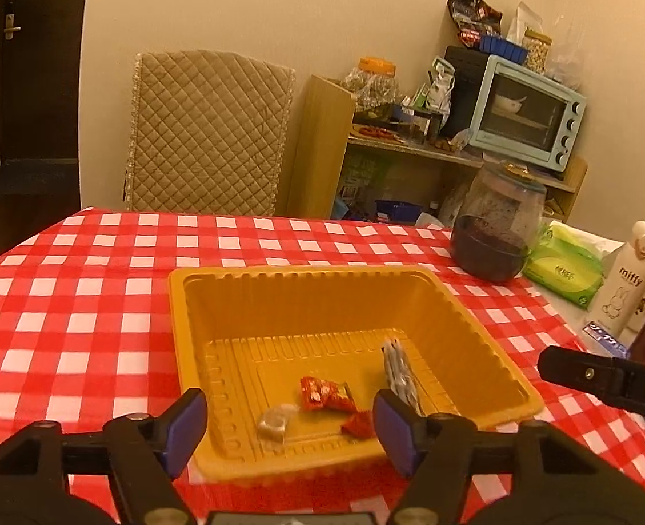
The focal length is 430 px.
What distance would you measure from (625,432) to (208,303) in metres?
0.49

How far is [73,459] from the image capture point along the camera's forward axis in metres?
0.08

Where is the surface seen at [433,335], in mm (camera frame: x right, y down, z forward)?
(115, 73, 424)

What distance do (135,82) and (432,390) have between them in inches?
39.31

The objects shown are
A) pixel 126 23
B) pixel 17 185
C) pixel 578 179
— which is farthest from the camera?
pixel 17 185

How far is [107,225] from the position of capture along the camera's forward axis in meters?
0.53

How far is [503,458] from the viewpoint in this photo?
8.3 centimetres

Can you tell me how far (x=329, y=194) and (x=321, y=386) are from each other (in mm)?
829

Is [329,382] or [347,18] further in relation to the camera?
[347,18]

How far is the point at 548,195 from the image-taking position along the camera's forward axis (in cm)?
138.1

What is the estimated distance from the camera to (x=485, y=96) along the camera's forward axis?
1.15 m

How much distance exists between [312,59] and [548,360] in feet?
4.20

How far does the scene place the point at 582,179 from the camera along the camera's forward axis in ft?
4.20

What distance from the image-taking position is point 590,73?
46.64 inches

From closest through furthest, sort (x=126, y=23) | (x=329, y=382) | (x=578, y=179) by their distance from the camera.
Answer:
(x=329, y=382), (x=126, y=23), (x=578, y=179)

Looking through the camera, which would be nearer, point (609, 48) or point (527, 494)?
point (527, 494)

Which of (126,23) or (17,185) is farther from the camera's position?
(17,185)

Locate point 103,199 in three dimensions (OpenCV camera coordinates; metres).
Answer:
(-0.746, -0.226, 1.315)

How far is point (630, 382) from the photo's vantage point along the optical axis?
0.14 metres

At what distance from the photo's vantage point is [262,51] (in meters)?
1.22

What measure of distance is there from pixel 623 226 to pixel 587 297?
0.73 metres

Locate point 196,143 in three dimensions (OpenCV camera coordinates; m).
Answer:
(-0.335, -0.326, 1.085)

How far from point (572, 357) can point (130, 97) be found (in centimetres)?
135.4
